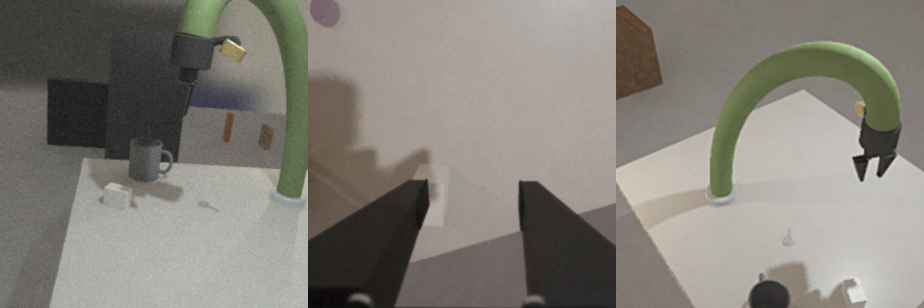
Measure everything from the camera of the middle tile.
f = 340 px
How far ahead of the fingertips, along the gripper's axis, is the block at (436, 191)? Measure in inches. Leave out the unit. 8.0
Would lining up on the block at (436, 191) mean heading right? nope
